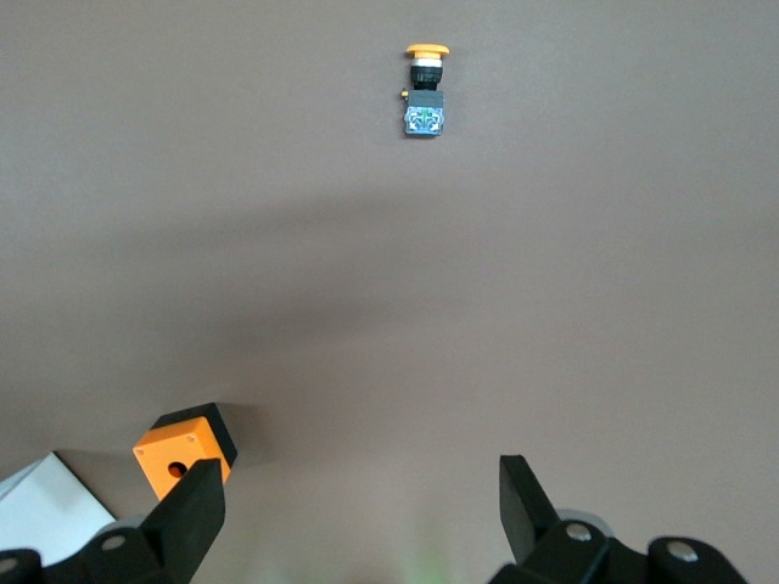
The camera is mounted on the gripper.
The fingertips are 34.8 cm off the table.
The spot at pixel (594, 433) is 0.0 cm above the table.
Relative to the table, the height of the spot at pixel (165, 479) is 6.1 cm.
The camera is 48.6 cm above the table.
